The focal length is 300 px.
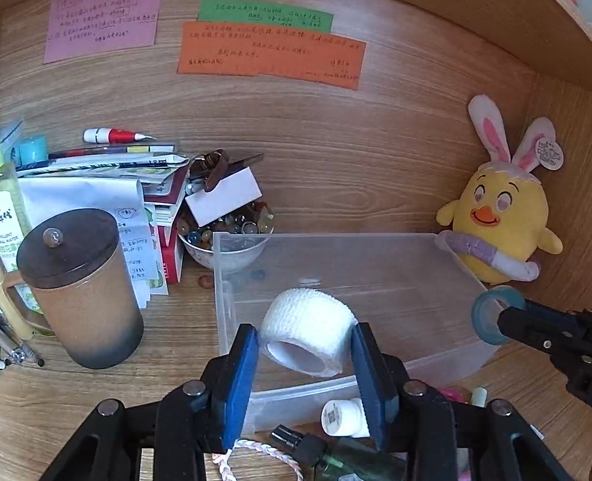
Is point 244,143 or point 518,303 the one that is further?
point 244,143

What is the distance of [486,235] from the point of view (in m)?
0.34

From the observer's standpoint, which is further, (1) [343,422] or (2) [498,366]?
(2) [498,366]

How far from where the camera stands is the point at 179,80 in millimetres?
276

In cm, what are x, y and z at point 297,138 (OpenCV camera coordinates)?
(0.1, -12.5, 34.8)

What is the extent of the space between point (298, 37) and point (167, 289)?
31.1cm

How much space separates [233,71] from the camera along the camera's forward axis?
286 millimetres

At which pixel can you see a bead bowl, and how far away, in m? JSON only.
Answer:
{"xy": [229, 239], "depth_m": 0.271}

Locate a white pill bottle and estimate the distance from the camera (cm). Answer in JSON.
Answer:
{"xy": [341, 415], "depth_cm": 16.3}

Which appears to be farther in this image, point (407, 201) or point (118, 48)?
point (407, 201)

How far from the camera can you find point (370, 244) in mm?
312

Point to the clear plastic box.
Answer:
(436,365)

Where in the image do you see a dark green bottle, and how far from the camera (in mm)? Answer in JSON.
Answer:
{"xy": [354, 461], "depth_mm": 146}

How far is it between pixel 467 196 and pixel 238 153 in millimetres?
331

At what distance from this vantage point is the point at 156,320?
26.5cm

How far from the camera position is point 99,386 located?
7.48 inches

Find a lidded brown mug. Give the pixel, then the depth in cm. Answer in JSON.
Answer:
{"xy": [81, 288], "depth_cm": 15.9}

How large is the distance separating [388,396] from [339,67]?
1.126 feet

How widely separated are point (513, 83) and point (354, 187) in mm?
335

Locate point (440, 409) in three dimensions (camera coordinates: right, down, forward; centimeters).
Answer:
(3.8, 4.4, 6.3)

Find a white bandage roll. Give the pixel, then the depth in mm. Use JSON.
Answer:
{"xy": [307, 332], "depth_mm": 106}

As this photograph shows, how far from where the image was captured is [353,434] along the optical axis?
0.17 metres

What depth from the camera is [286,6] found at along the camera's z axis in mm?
251
